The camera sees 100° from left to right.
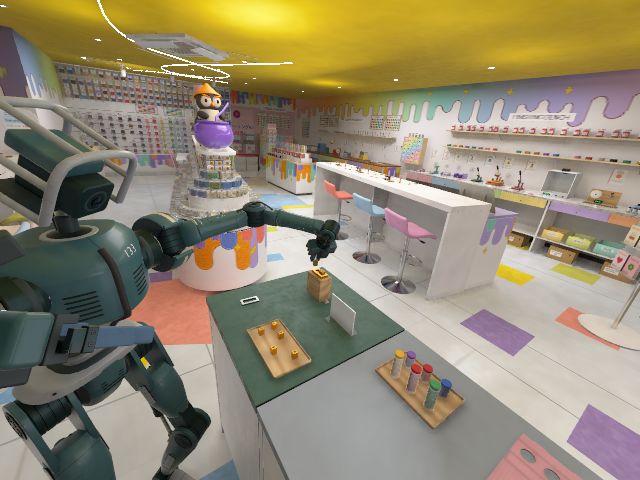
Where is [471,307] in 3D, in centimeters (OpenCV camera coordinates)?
(152.6, 68.0, 269.1)

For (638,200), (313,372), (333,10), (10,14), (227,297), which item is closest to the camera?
(313,372)

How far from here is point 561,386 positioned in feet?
6.16

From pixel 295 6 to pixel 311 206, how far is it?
143.49 inches

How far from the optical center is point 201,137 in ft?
7.99

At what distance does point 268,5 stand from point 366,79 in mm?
3492

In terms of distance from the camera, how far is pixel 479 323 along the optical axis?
2.46 m

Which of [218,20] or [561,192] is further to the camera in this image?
[561,192]

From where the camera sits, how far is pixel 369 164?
6618 millimetres

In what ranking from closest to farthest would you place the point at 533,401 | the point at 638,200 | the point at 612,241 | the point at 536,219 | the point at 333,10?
the point at 533,401
the point at 333,10
the point at 638,200
the point at 612,241
the point at 536,219

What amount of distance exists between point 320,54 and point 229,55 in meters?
1.57

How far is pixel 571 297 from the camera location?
118.56 inches

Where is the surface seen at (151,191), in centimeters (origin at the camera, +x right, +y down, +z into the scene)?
(-377.9, -108.8, 599.0)

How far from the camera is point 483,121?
195.75 inches

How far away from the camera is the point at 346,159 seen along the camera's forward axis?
287.15 inches

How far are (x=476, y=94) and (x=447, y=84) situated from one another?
615 mm

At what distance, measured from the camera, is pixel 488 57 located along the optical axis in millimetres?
3422

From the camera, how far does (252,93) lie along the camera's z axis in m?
9.21

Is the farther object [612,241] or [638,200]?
[612,241]

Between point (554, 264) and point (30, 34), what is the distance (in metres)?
8.41

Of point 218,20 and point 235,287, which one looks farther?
point 218,20

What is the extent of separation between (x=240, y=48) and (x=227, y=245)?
10.445 ft

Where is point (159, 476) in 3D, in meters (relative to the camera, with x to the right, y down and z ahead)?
(-0.684, 1.008, 1.138)
